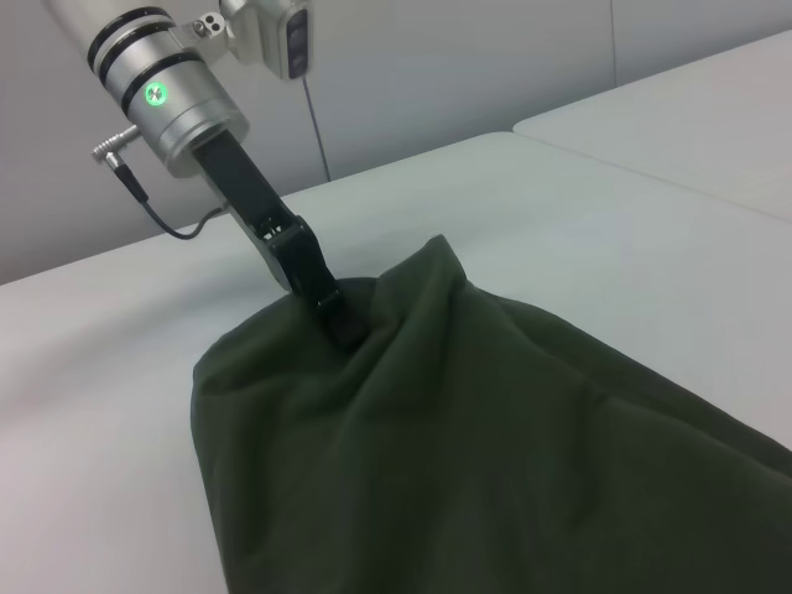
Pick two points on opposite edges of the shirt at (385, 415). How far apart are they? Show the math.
Real span ≈ 30.1 cm
Opposite edges: (191, 415), (728, 415)
Span in pixels = 728 - 191 = 537 px
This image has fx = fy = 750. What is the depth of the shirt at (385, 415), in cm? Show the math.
Depth = focal length × real span / span in pixels = 750 × 30.1 / 537 = 42.0 cm
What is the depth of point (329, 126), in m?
0.89
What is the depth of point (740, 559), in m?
0.29
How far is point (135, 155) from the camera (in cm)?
81.5
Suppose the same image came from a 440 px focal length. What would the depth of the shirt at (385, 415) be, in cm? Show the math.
Depth = focal length × real span / span in pixels = 440 × 30.1 / 537 = 24.7 cm
